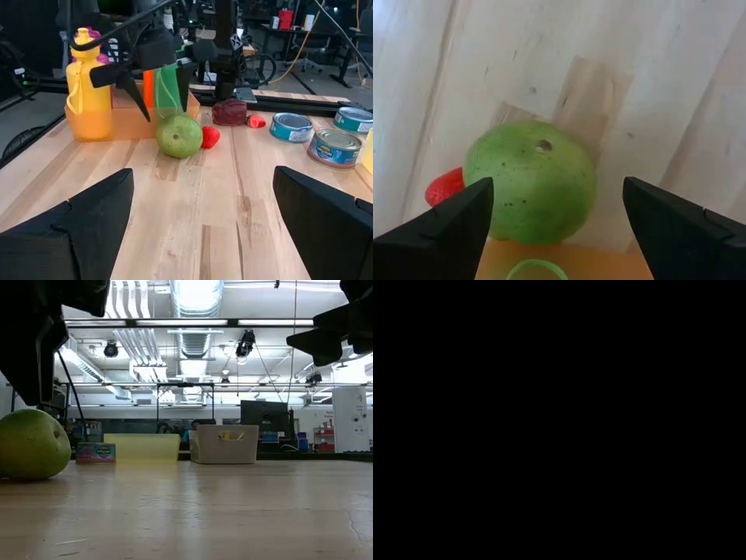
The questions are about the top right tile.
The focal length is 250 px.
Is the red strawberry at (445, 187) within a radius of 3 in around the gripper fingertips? no
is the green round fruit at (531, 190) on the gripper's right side no
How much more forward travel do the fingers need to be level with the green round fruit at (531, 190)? 1.0 cm along the approach axis.
